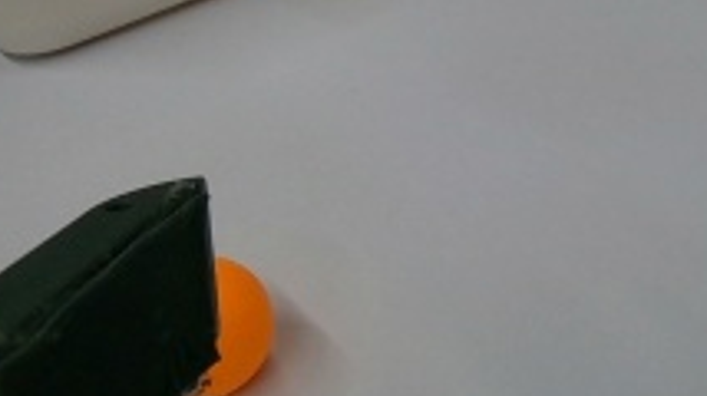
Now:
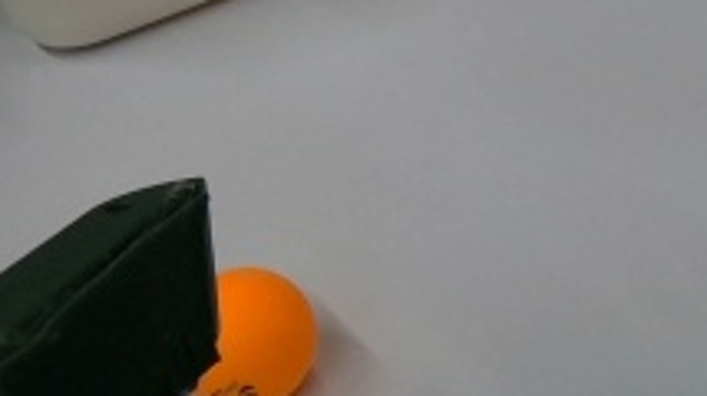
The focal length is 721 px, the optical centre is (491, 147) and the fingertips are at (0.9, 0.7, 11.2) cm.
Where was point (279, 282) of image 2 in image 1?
[239, 271]
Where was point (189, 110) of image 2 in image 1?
[158, 112]
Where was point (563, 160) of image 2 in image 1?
[533, 153]
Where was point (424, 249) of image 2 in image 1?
[389, 240]
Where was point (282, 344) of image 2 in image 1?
[242, 333]
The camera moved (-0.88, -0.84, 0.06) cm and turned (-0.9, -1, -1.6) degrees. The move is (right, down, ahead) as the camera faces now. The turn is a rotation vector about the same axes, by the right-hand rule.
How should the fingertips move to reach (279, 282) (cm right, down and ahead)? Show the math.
Same point in image 1: (239, 271)
Lens distortion: small
Without the rotation = (239, 271) rotated by (0.9, 1, 1.6) degrees = (250, 252)
Shift in y = 252 - 282 = -30 px
Pixels from centre = 252 - 147 = 105 px
Depth = (focal length × move down - pixels from centre × move ahead) / shift = (721 × (-0.84) - 105 × 0.06) / (-30) = (-605.64 - 6.3) / (-30) = -611.94 / (-30) = 20.4 cm
Right of the camera = (x - centre x) × depth / focal length = (279 - 491) × 20.4 / 721 = -6.0 cm
Down from the camera = (y - centre y) × depth / focal length = (282 - 147) × 20.4 / 721 = 3.8 cm
Offset = (right, down, depth) - fingertips = (-6.0, 3.8, 20.4) - (0.9, 0.7, 11.2) = (-6.9, 3.1, 9.2) cm
Between the fingers? no
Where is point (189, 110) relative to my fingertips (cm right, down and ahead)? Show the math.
Same point in image 1: (158, 112)
Lens distortion: small
Without the rotation = (158, 112) rotated by (0.9, 1, 1.6) degrees = (174, 92)
Shift in y = 92 - 110 = -18 px
Pixels from centre = 92 - 147 = -55 px
Depth = (focal length × move down - pixels from centre × move ahead) / shift = (721 × (-0.84) - (-55) × 0.06) / (-18) = (-605.64 - (-3.3)) / (-18) = -602.34 / (-18) = 33.5 cm
Right of the camera = (x - centre x) × depth / focal length = (189 - 491) × 33.5 / 721 = -14.0 cm
Down from the camera = (y - centre y) × depth / focal length = (110 - 147) × 33.5 / 721 = -1.7 cm
Offset = (right, down, depth) - fingertips = (-14.0, -1.7, 33.5) - (0.9, 0.7, 11.2) = (-14.9, -2.4, 22.3) cm
Between the fingers? no
